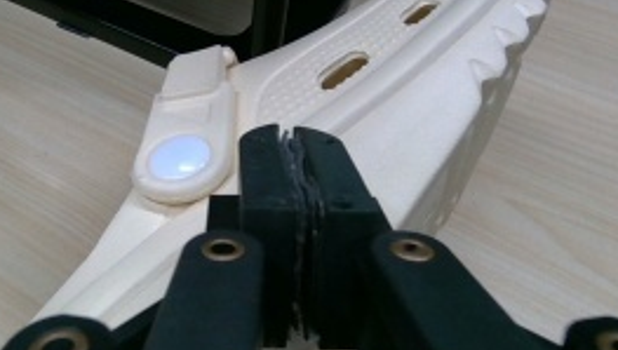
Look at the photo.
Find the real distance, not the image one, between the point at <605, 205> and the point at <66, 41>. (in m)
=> Approx. 0.297 m
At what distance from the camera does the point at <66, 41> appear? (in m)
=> Approx. 0.279 m
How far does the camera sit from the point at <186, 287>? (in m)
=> Approx. 0.063 m
